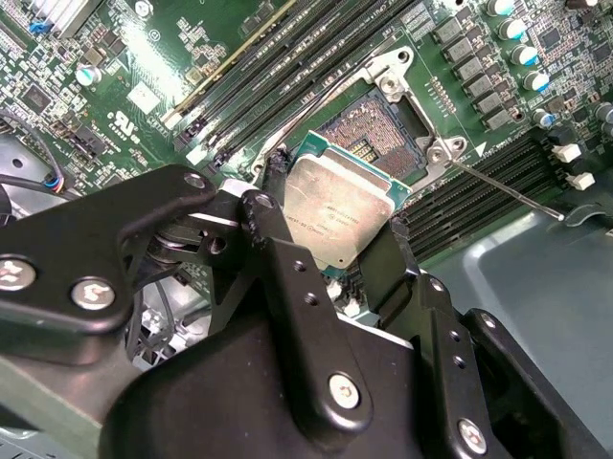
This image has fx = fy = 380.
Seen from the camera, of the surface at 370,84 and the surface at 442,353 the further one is the surface at 370,84.
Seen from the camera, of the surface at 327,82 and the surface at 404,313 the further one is the surface at 327,82.
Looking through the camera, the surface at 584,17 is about 171 mm away.
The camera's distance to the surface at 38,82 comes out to 193 mm.
